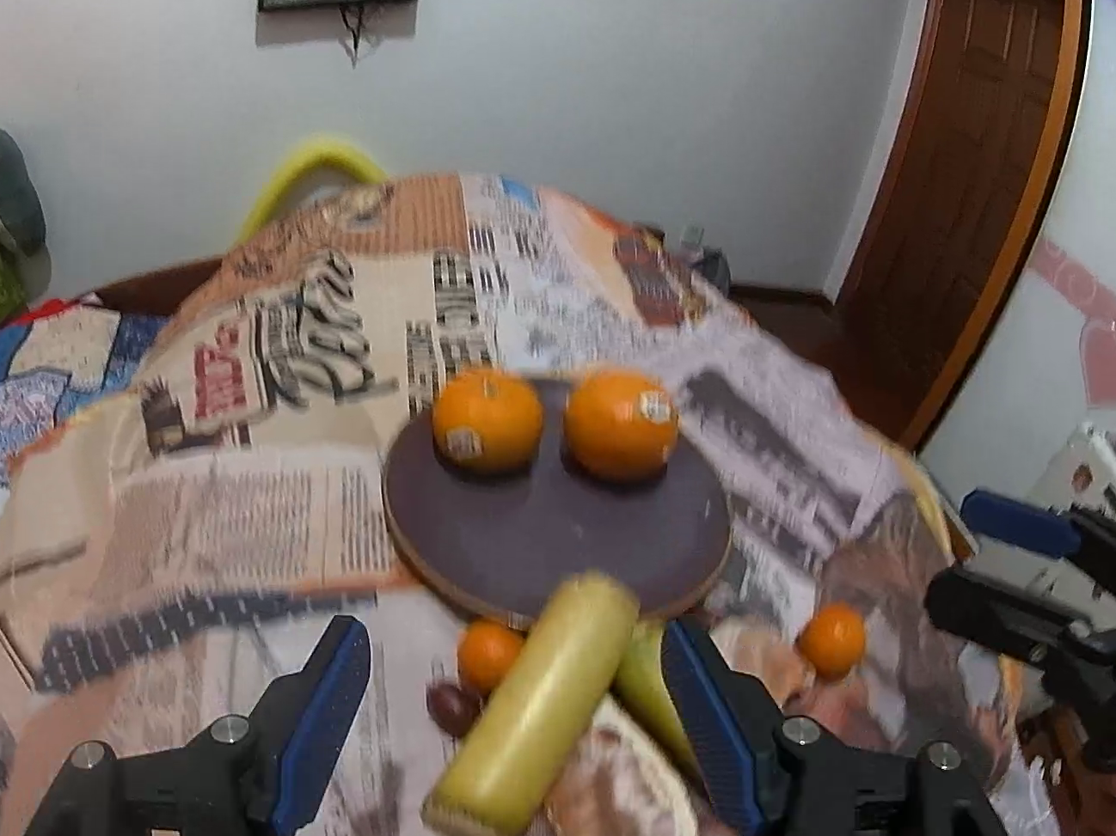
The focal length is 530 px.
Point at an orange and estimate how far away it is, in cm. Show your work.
Pixel: (619, 417)
Edge pixels: (564, 425), (677, 425)
Apparent size = 677 - 564 = 113 px
Actual size ~ 6.5 cm
Depth = focal length * actual size / apparent size = 530 * 6.5 / 113 = 30.5 cm
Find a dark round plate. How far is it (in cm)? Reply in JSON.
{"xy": [495, 545], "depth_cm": 27.0}
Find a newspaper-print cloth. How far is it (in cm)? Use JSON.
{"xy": [180, 541], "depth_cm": 23.6}
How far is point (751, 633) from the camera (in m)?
0.196
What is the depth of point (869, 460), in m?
0.390
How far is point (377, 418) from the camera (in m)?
0.323
